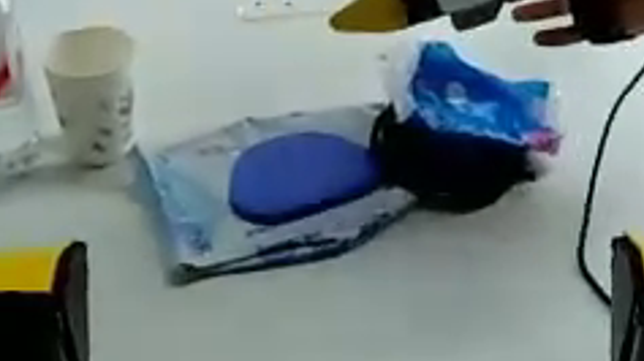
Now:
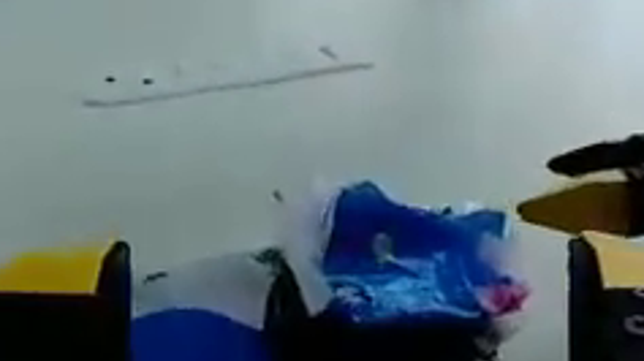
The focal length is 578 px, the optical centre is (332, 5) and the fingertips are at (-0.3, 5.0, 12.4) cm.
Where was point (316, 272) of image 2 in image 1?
[406, 94]
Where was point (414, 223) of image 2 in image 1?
[480, 80]
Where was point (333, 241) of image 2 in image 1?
[418, 77]
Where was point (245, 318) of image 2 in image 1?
[356, 140]
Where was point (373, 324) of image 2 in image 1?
[446, 133]
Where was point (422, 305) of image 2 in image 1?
[482, 131]
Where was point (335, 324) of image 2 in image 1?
[418, 129]
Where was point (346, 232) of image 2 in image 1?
[428, 73]
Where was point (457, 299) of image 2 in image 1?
[509, 132]
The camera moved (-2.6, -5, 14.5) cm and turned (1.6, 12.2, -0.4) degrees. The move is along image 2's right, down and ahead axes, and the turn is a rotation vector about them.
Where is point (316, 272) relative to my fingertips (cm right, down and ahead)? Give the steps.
In image 1: (406, 94)
Lens distortion: too large to triangulate
Estimated depth ≈ 24.3 cm
Right of the camera ≈ -0.7 cm
Down from the camera ≈ 12.2 cm
From the fingertips = (right, down, depth) - fingertips = (-0.7, 12.2, 24.3) - (-0.3, 5.0, 12.4) = (-0.4, 7.2, 11.9) cm
Between the fingers? no
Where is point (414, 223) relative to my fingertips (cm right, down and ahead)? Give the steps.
In image 1: (480, 80)
Lens distortion: too large to triangulate
Estimated depth ≈ 29.8 cm
Right of the camera ≈ 4.5 cm
Down from the camera ≈ 11.9 cm
From the fingertips = (right, down, depth) - fingertips = (4.5, 11.9, 29.8) - (-0.3, 5.0, 12.4) = (4.8, 6.9, 17.4) cm
Between the fingers? no
